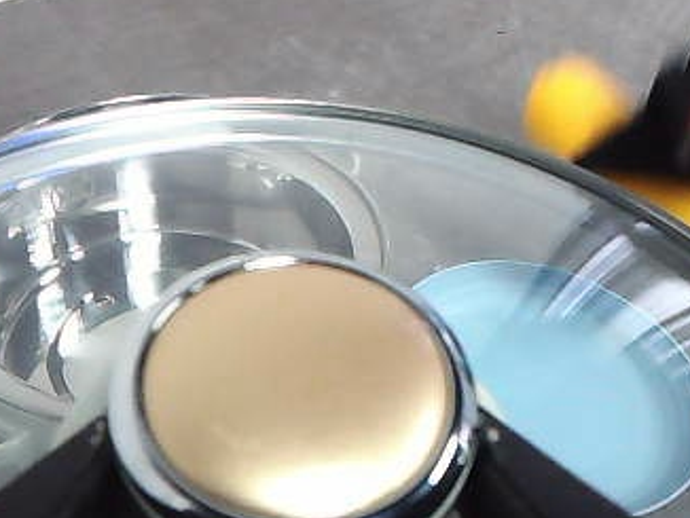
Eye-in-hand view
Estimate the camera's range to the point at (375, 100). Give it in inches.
Its depth is about 31.6 in.
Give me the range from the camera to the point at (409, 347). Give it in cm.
Roughly 11.0 cm from the viewpoint.
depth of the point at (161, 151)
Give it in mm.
Its depth is about 205 mm.
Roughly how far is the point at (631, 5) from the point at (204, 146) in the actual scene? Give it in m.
About 0.816 m.
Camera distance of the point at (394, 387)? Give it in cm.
The camera is 10.6 cm from the point at (394, 387).
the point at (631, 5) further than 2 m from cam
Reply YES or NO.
NO
